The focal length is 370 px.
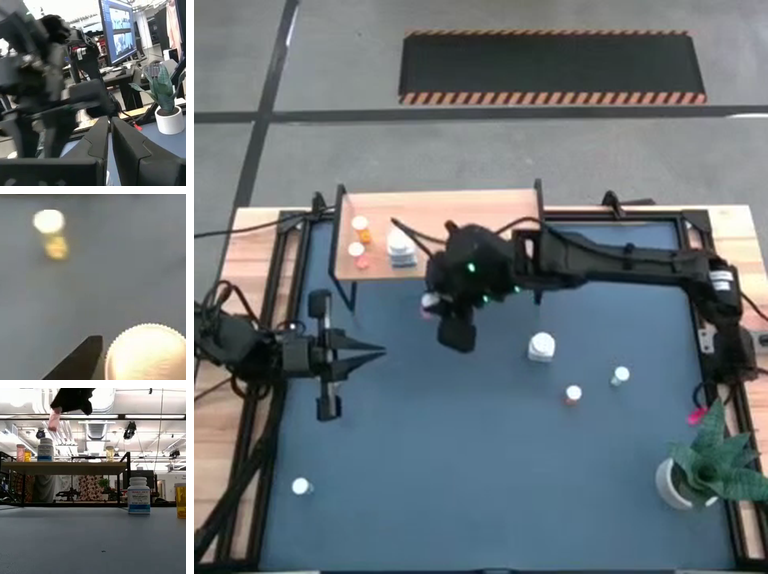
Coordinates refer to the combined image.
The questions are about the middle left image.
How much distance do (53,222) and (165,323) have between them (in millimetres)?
155

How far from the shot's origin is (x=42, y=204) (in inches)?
18.64

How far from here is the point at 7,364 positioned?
376mm

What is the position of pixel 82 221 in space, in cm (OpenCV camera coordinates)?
(-1.1, -8.0, 45.6)

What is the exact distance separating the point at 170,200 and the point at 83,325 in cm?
19.8

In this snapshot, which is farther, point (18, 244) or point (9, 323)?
point (18, 244)

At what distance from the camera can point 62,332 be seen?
0.388 m

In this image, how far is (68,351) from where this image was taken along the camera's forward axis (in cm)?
37.7

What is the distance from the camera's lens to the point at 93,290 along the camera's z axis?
408 mm

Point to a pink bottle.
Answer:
(149,372)

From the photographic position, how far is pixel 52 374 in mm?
80

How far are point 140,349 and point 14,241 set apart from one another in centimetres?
37.3

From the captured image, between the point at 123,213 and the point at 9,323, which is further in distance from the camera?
the point at 123,213

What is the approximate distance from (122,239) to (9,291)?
0.467 ft

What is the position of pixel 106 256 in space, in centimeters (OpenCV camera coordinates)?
(1.7, -3.5, 42.8)

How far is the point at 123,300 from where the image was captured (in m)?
0.399

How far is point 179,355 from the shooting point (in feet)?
0.313
